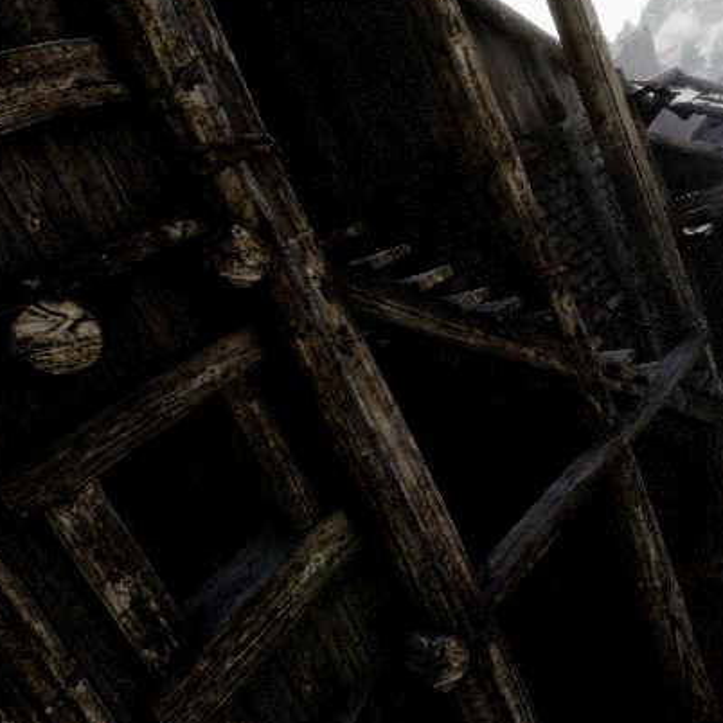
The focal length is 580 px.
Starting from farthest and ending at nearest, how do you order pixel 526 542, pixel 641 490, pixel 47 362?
pixel 641 490
pixel 526 542
pixel 47 362

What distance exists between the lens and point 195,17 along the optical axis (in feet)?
10.2

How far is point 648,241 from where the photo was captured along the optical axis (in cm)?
615

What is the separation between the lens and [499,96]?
8.08m

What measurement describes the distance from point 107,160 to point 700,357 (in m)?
6.34

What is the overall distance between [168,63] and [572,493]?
13.5ft

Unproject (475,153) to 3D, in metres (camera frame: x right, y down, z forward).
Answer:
(0.95, -1.71, 4.59)

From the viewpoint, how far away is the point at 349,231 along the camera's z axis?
11.8ft

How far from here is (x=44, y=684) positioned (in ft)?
8.88

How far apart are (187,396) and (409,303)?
1.59m

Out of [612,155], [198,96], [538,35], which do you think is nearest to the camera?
[198,96]

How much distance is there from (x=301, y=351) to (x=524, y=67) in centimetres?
743

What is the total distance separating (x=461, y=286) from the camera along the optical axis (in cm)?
729

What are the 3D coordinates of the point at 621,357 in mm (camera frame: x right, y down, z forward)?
(2520, -47, 5287)

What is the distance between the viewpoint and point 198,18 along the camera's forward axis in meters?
3.13

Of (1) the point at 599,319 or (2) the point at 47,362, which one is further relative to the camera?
(1) the point at 599,319

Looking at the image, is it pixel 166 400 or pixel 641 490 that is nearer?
pixel 166 400

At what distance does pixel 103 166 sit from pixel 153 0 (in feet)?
2.87

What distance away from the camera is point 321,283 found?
3.43m

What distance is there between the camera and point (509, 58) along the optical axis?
27.5 ft

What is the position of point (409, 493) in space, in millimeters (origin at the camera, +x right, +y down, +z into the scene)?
(316, 826, 3630)

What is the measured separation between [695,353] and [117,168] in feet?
19.8

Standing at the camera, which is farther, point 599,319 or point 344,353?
point 599,319
